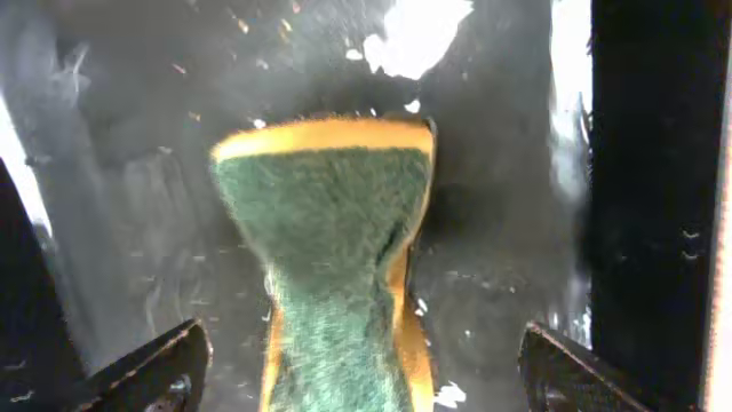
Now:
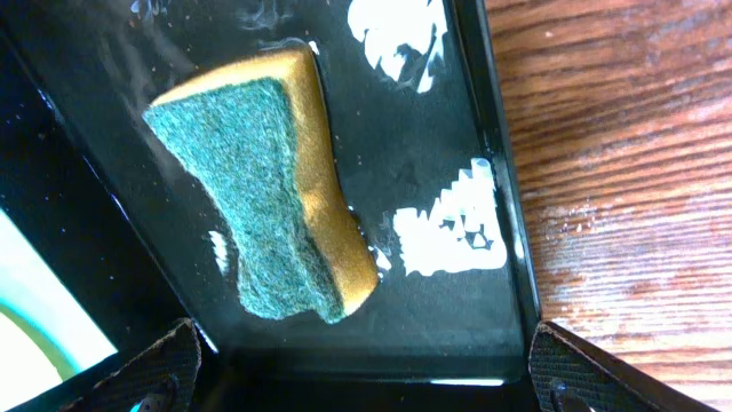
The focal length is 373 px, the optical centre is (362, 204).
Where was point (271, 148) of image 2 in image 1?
[389, 230]
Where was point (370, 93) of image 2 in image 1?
[474, 184]
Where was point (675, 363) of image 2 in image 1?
out of view
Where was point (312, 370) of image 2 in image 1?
out of view
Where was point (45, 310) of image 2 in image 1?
out of view
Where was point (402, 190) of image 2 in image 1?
[479, 291]
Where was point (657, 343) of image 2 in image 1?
out of view
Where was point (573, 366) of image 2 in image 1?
on the gripper
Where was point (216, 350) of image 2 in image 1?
out of view
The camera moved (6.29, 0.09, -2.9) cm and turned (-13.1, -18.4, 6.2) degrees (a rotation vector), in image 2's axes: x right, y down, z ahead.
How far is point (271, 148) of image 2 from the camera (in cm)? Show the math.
In image 1: (389, 230)
Lens distortion: small
Corrected for the turn = (389, 230) rotated by (13.1, 18.4, -6.2) degrees = (516, 132)
Shift in x = 516 - 271 = 245 px
Pixels from centre = 516 - 362 = 154 px
Depth = (focal length × move right - pixels from centre × move ahead) / shift = (373 × 6.29 - 154 × (-2.9)) / 245 = (2346.17 - (-446.6)) / 245 = 2792.77 / 245 = 11.4 cm
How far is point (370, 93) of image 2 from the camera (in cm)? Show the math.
In image 1: (474, 184)
Lens distortion: small
Corrected for the turn = (474, 184) rotated by (13.1, 18.4, -6.2) degrees = (626, 61)
Shift in x = 626 - 370 = 256 px
Pixels from centre = 626 - 362 = 264 px
Depth = (focal length × move right - pixels from centre × move ahead) / shift = (373 × 6.29 - 264 × (-2.9)) / 256 = (2346.17 - (-765.6)) / 256 = 3111.77 / 256 = 12.2 cm
